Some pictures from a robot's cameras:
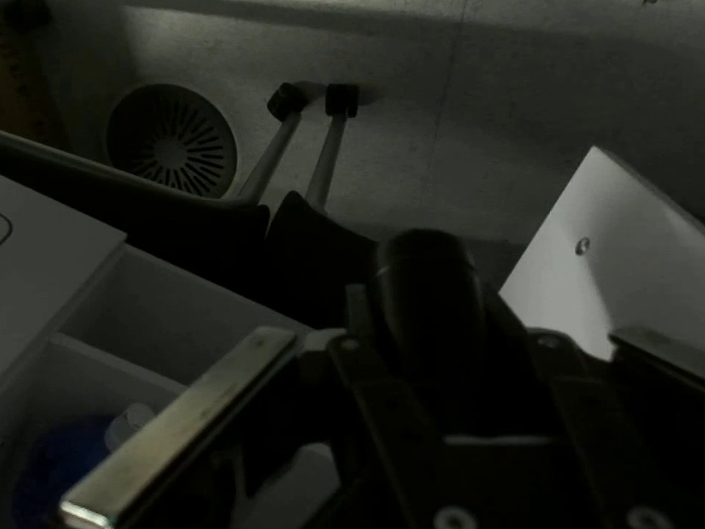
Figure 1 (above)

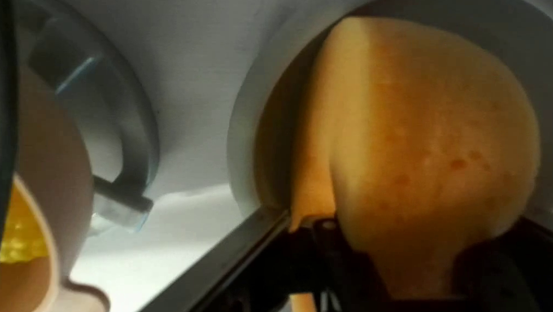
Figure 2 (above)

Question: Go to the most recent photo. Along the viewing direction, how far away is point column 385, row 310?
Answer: Approx. 0.079 meters.

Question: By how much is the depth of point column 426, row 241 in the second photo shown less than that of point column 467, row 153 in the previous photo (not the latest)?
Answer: 0.796 meters.

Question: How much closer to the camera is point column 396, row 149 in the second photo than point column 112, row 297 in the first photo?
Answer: 0.300 meters.

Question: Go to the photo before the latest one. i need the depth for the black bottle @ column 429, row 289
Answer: Approx. 0.146 meters.

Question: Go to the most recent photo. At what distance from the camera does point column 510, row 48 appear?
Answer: Approx. 0.159 meters.

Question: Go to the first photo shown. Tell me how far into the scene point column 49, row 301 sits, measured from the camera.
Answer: Approx. 0.329 meters.

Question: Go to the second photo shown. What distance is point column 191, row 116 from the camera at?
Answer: Approx. 0.187 meters.

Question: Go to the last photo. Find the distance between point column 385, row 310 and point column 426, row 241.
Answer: Approx. 0.029 meters.

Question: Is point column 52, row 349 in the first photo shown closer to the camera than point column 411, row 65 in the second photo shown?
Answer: No.

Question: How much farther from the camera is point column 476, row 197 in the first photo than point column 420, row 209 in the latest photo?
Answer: 0.834 meters.

